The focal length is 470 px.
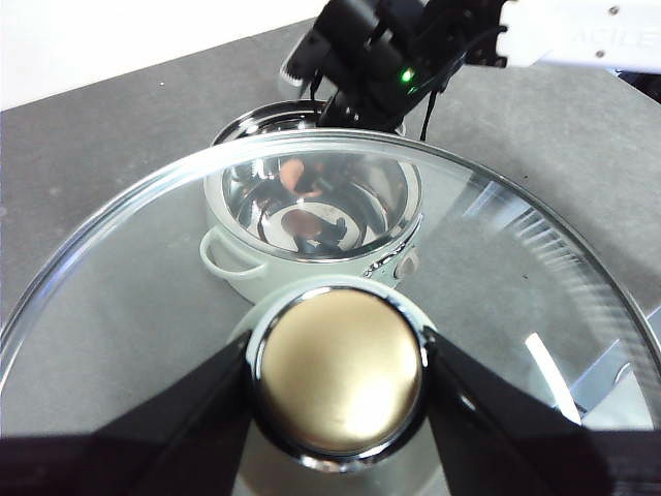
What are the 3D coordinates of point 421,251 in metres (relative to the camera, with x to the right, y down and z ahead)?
(0.108, 0.004, 0.607)

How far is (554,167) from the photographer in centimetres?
74.1

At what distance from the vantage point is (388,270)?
1.684ft

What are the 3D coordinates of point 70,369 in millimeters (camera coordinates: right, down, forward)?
(-278, 125, 490)

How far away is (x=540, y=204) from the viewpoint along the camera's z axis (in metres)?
0.19

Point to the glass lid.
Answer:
(135, 311)

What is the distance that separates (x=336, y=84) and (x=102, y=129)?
46.1cm

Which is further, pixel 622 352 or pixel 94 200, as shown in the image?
pixel 94 200

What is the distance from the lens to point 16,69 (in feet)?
2.18

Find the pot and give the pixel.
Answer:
(232, 271)

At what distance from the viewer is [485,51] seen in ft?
1.12

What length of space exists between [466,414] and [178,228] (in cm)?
52.9

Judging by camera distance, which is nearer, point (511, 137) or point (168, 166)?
point (168, 166)

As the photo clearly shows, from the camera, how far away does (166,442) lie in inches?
2.99

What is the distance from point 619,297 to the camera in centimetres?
17.1

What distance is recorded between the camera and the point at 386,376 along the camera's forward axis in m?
0.10

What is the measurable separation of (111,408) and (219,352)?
0.43 m

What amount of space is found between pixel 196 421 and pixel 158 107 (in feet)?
2.45

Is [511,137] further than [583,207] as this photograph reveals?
Yes
